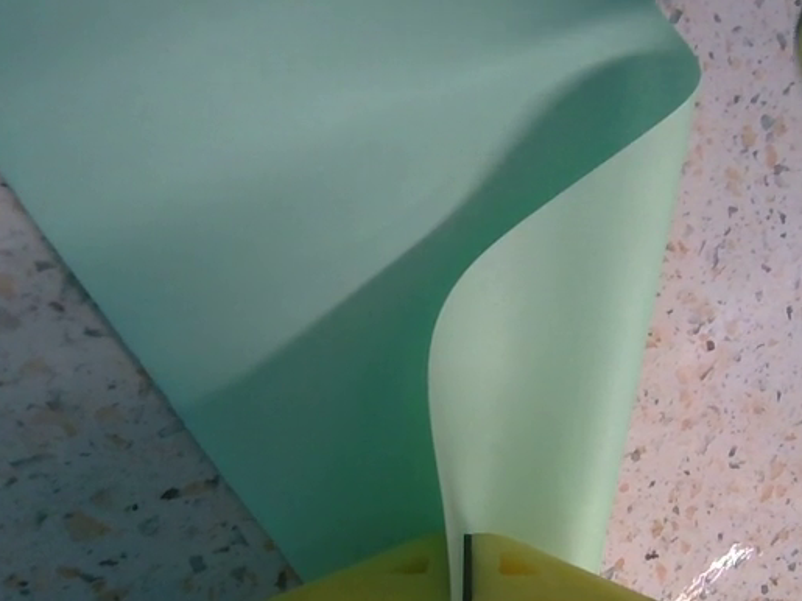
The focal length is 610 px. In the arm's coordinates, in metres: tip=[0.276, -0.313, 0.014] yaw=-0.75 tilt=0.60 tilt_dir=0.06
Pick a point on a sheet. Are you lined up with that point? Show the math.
Sheet: pixel (348, 203)
Spot straight below the gripper: (455, 556)
Gap right in the picture ~ -0.017 m
Gap up in the picture ~ 0.054 m
Picture right, in the arm's axes = (cos(yaw), sin(yaw)) = (cos(-0.75), sin(-0.75)) = (0.732, -0.682)
Picture up, in the arm's axes = (-sin(yaw), cos(yaw)) = (0.682, 0.732)
Move = gap right * picture right + gap up * picture up = -0.017 * (0.732, -0.682) + 0.054 * (0.682, 0.732) = (0.024, 0.051) m
Target = tip + move = (0.276, -0.313) + (0.024, 0.051) = (0.300, -0.262) m
Length of the move = sqrt(0.024**2 + 0.051**2) = 0.056 m
Lined up (within 0.02 m)? 0.056 >= 0.02, so no
